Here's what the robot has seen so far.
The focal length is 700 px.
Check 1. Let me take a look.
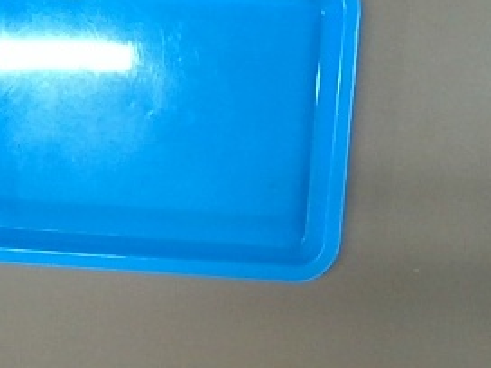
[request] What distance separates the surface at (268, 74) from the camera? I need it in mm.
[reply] 607
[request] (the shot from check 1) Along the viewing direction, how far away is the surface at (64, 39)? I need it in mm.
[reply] 587
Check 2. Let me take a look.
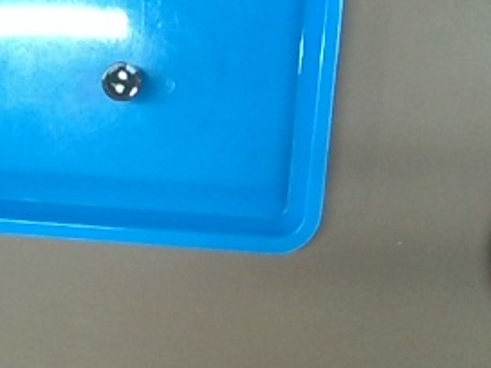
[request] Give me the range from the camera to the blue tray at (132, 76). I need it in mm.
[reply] 543
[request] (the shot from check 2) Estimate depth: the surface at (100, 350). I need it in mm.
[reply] 620
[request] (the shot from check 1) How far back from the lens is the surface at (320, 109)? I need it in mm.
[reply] 611
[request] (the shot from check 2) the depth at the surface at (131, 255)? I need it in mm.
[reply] 608
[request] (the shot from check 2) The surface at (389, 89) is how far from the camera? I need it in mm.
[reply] 605
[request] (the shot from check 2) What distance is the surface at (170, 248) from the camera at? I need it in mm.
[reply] 610
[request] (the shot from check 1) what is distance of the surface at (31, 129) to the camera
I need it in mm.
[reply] 593
